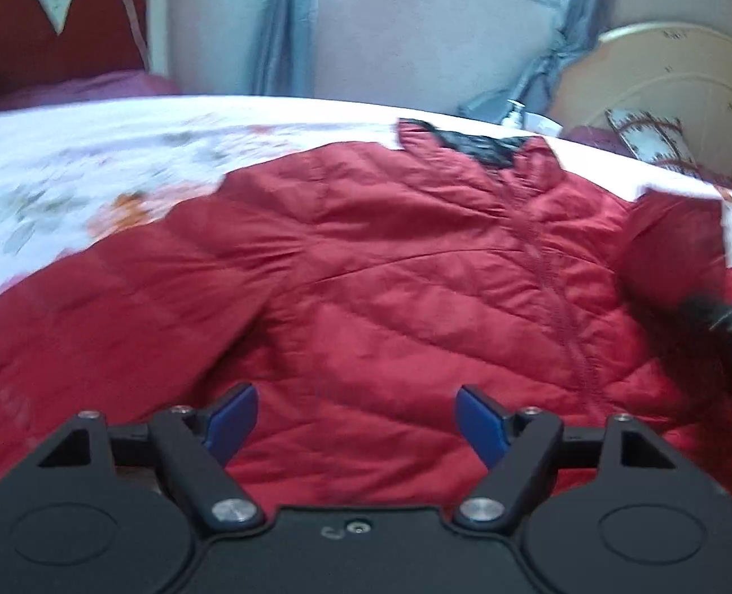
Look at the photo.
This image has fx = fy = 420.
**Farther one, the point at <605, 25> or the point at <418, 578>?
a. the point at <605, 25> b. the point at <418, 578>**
a

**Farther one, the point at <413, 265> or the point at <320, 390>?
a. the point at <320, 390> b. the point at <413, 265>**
b

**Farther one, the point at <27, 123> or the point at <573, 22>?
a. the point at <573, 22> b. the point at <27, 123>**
a

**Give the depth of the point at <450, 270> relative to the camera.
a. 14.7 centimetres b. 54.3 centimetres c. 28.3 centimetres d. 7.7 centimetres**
c

